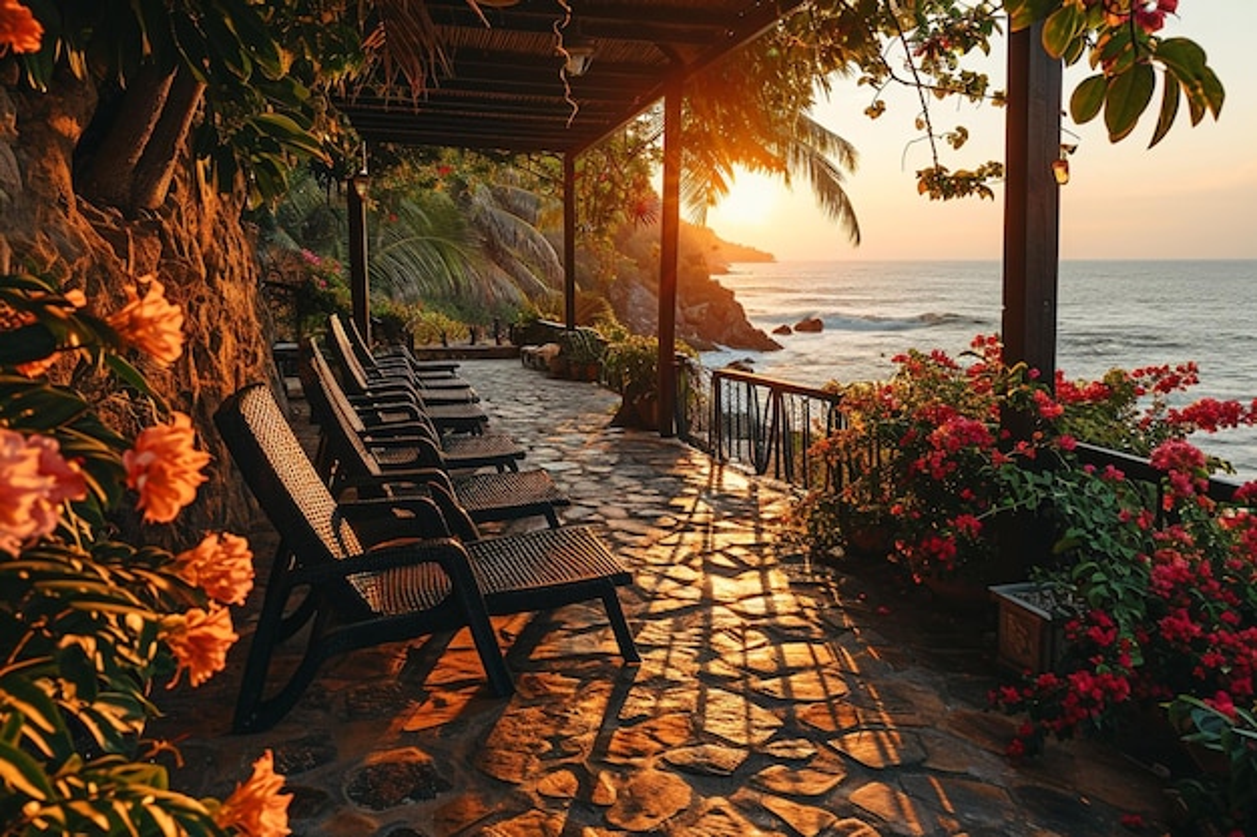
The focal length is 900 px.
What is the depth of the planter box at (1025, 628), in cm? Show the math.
Endpoints: (1025, 582), (1025, 674)
Physical size ≈ 30.6 cm
Size in pixels = 674 - 582 = 92 px
Depth = focal length × physical size / size in pixels = 900 × 30.6 / 92 = 299.3 cm
